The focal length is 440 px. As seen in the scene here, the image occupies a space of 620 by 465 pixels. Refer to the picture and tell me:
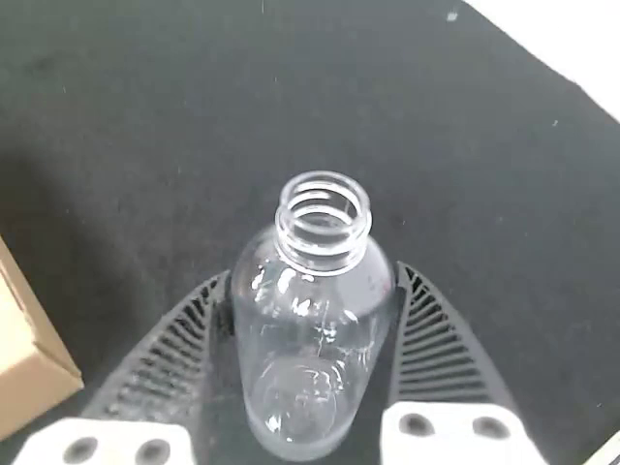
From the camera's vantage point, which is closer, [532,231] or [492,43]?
[532,231]

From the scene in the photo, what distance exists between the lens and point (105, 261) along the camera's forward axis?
20.1 centimetres

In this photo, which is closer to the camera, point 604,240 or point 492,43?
point 604,240

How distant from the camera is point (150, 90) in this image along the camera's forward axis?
0.846ft

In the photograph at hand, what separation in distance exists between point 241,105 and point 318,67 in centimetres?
6.2

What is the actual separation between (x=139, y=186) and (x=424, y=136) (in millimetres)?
167

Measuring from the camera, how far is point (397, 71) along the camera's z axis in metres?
0.295

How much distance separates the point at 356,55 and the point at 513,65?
0.379 feet

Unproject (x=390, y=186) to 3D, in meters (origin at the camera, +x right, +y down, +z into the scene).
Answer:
(0.048, -0.023, 0.245)

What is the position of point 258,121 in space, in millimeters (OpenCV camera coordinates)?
(-27, -61, 256)

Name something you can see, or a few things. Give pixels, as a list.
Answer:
- clear uncapped bottle [310,329]

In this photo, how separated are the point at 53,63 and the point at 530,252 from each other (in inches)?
11.40

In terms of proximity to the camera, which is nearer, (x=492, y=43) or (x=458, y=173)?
(x=458, y=173)

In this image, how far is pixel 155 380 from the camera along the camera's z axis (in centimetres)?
9.2

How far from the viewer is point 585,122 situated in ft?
0.961

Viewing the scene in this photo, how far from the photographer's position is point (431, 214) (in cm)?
23.9

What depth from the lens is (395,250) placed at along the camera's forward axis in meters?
0.225

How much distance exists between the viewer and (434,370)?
3.71 inches
